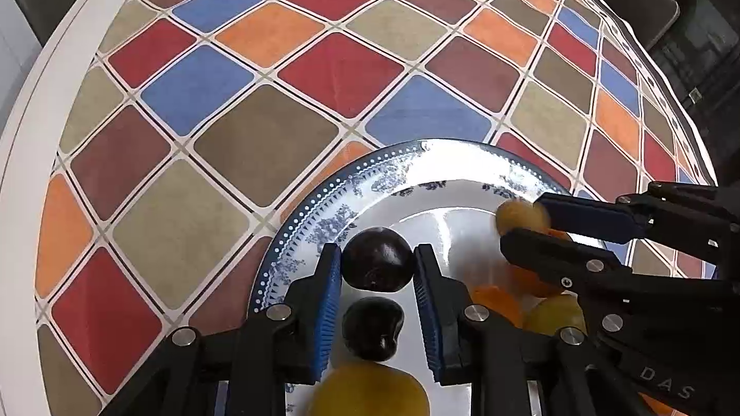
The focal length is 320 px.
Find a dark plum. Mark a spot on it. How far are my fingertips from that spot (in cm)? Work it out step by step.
Where the fingertips would meet: at (376, 255), depth ≈ 13.1 cm
Dark plum: at (377, 259), depth ≈ 10.9 cm
Ahead = object depth - fingertip depth = 10.9 - 13.1 = -2.2 cm
Right of the fingertips ≈ 0.0 cm
Down from the fingertips ≈ -0.4 cm
Straight-line distance = √(ahead² + right² + down²) = √((-2.2)² + 0.0² + (-0.4)²) = 2.2 cm
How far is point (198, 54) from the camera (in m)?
0.207
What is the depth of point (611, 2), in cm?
45.3
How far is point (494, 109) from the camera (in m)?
0.224
